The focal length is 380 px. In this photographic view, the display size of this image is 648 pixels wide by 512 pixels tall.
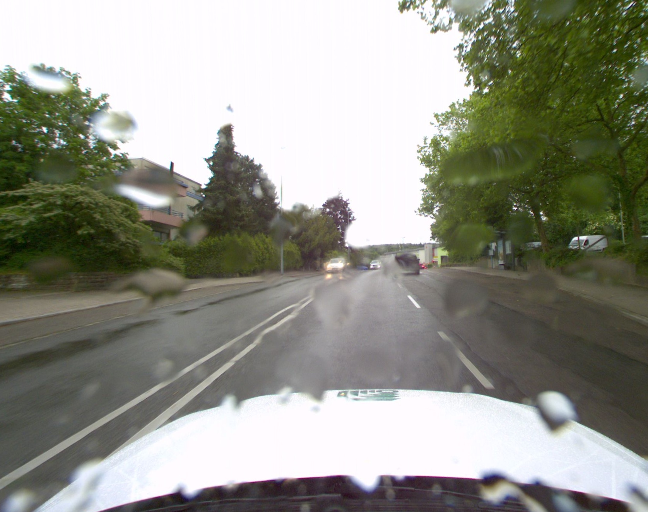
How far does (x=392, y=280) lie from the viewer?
769 inches

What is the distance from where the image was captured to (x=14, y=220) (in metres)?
17.0

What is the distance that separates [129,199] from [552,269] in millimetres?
21820

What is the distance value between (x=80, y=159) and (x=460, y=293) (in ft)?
58.3

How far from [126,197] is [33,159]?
385 centimetres

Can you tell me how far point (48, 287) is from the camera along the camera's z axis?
15790 millimetres

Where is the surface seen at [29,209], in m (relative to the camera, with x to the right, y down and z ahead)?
(-11.51, -1.85, 16.20)

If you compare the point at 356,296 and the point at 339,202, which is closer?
the point at 356,296

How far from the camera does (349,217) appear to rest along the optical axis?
234 feet

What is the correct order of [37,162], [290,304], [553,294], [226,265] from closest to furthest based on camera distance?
[290,304] → [553,294] → [37,162] → [226,265]

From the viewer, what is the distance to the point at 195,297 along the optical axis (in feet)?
45.5

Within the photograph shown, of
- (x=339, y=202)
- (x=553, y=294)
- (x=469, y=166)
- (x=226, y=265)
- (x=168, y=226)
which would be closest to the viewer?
(x=553, y=294)

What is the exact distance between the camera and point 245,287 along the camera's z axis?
57.0 ft

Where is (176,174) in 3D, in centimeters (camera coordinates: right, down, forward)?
(-1439, -806, 3884)

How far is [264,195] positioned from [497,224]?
2457cm

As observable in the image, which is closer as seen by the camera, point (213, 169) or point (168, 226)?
point (213, 169)

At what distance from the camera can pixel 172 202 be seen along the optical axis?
115 feet

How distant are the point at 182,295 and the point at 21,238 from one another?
293 inches

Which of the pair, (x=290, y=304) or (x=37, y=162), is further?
(x=37, y=162)

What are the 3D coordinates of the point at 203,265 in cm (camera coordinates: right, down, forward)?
(-813, 62, 2704)

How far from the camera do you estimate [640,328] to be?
21.2ft

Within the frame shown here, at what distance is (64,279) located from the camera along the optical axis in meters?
15.7

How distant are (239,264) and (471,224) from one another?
2205 cm
